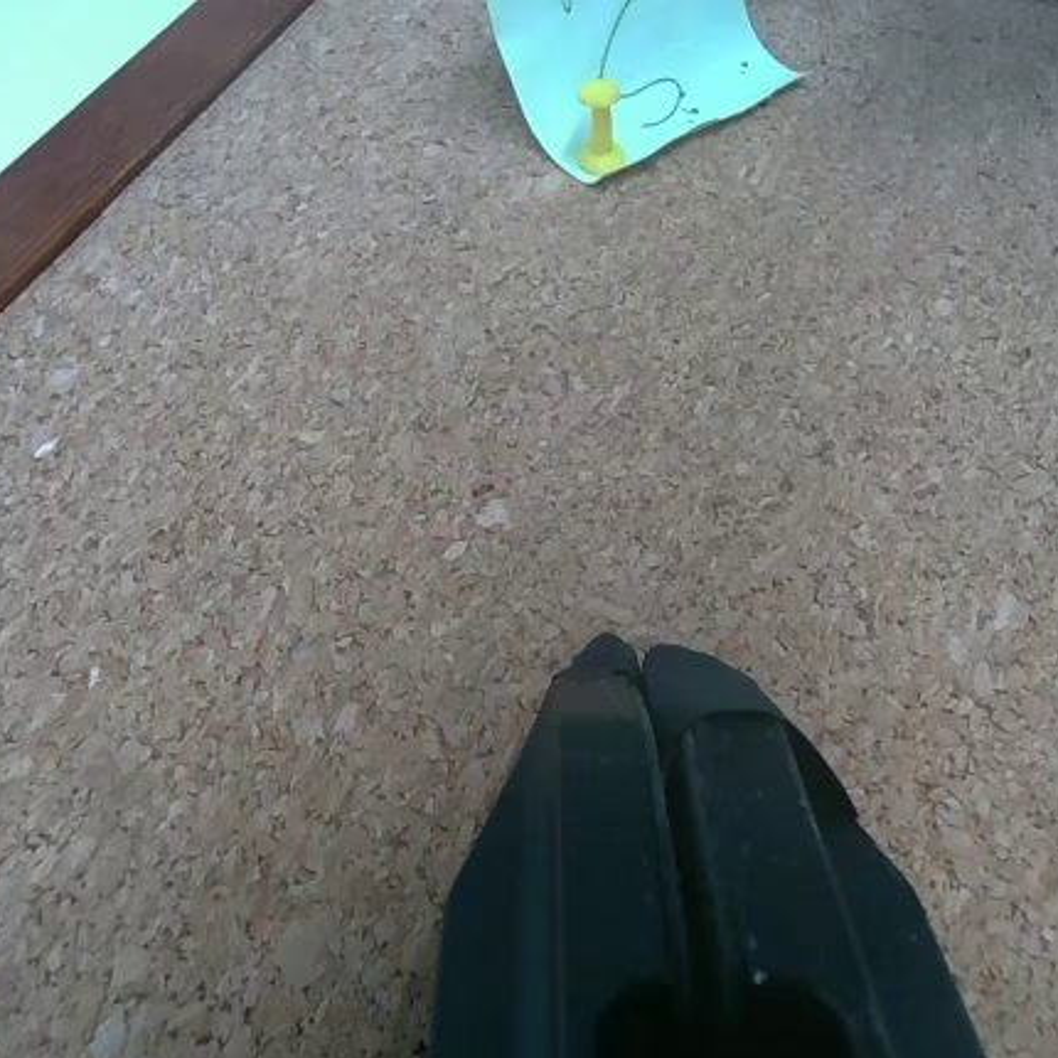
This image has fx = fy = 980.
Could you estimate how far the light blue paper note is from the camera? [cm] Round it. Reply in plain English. The camera is 17cm from the light blue paper note.
